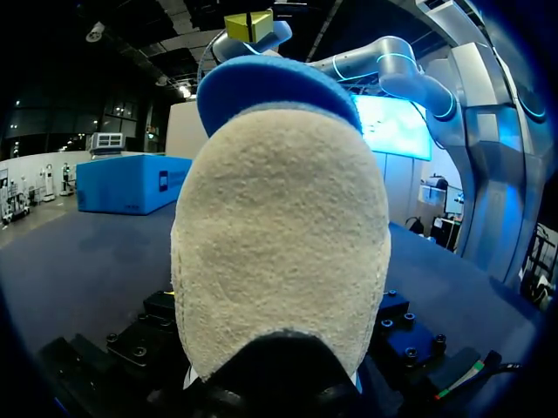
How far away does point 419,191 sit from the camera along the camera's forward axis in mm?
2327

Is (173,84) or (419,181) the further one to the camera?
(173,84)

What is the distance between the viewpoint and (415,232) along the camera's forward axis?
2050mm

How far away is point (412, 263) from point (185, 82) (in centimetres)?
661.7

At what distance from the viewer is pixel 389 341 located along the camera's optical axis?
1.89 inches

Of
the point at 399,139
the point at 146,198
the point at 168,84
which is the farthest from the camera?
the point at 168,84

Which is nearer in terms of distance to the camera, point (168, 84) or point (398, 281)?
point (398, 281)

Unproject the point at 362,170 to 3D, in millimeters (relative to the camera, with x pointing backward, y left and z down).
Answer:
(-48, -24, -12)

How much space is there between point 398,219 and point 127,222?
9.061ft

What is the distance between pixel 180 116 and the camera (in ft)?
7.22

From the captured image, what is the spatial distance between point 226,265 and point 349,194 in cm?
3.7

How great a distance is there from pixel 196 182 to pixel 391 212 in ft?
8.89

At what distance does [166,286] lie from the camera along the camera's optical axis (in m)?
0.14

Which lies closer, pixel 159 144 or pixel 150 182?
pixel 150 182

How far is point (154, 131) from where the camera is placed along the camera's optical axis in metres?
4.53

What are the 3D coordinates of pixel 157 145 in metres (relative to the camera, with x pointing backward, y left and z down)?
(-4.659, 3.811, -2.135)

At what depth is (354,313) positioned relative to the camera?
0.143 feet

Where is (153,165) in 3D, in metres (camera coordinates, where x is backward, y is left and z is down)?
(-0.358, 0.299, -0.115)

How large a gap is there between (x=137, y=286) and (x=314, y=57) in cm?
514.0

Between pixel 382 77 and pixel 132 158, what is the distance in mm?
649

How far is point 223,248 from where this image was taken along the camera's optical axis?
0.04 m

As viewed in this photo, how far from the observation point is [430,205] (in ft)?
7.02

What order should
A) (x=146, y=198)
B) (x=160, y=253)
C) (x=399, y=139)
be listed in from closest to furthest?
(x=160, y=253) → (x=146, y=198) → (x=399, y=139)
